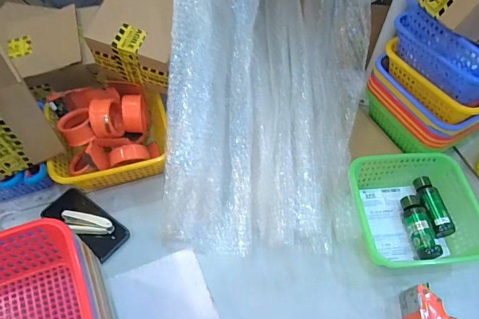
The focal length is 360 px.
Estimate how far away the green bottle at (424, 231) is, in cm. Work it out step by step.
Endpoints: (406, 196), (431, 259)
Physical size ≈ 13.2 cm
Size in pixels = √((431 − 406)² + (259 − 196)²) = 68 px
Distance from the camera = focal length × physical size / size in pixels = 360 × 13.2 / 68 = 69.9 cm
